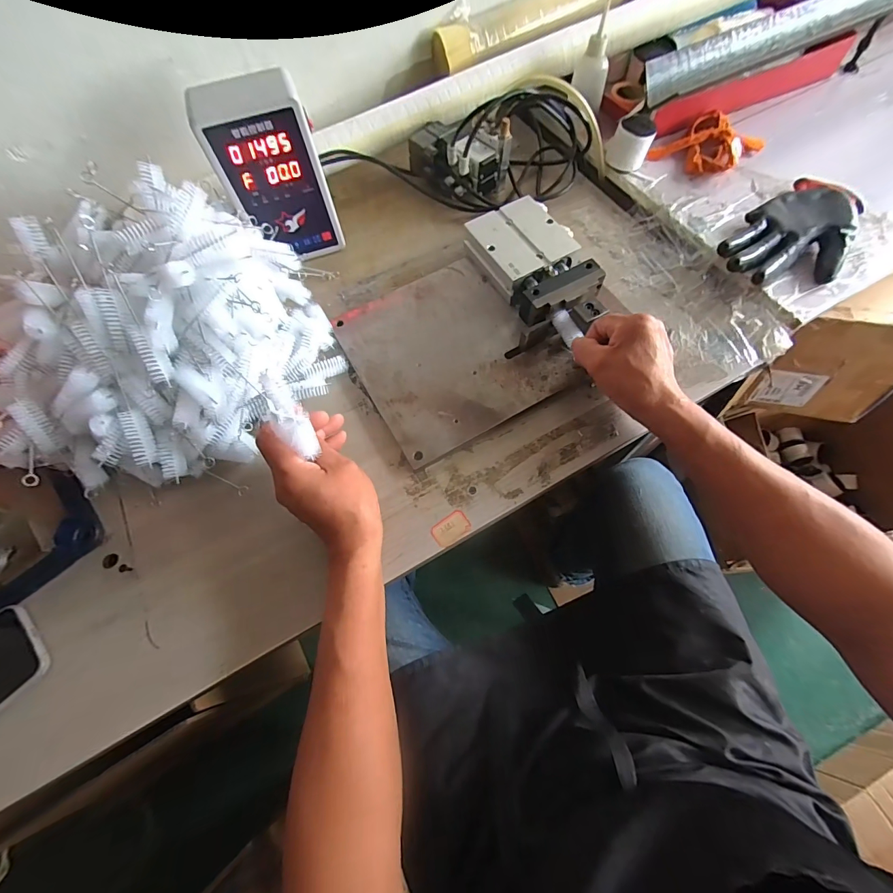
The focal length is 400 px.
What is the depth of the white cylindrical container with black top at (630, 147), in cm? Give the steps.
Endpoints: (645, 113), (616, 171)
True size ~ 8.7 cm
Apparent size = sqrt((645 - 616)**2 + (171 - 113)**2) = 65 px
Distance = focal length * true size / apparent size = 400 * 8.7 / 65 = 53.5 cm
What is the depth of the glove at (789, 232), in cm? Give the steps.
Endpoints: (720, 242), (850, 242)
True size ~ 15.5 cm
Apparent size = 850 - 720 = 130 px
Distance = focal length * true size / apparent size = 400 * 15.5 / 130 = 47.7 cm
